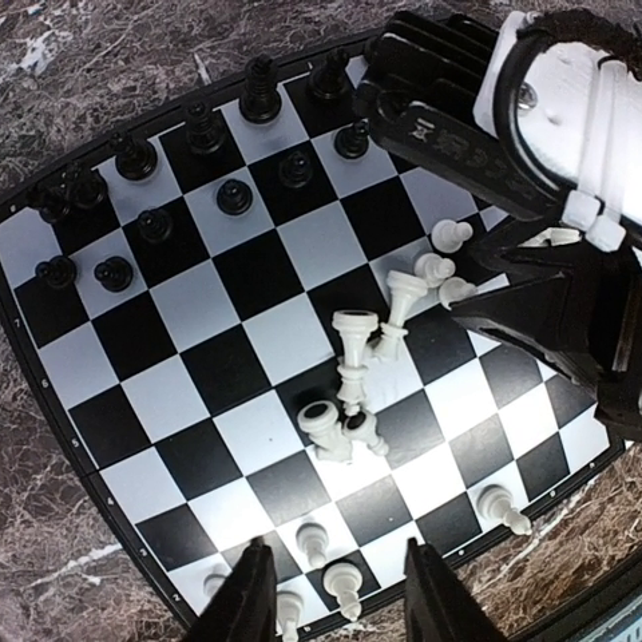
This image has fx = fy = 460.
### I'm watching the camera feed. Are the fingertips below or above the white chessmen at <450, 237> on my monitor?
below

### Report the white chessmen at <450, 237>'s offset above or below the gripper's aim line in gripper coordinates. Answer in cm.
up: 4.0 cm

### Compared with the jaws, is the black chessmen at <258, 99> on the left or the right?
left

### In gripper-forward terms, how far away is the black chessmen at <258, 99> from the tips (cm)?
13.9 cm

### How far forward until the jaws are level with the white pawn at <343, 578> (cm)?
7.3 cm

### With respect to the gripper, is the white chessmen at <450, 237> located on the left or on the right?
right

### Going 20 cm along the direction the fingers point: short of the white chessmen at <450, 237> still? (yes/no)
no

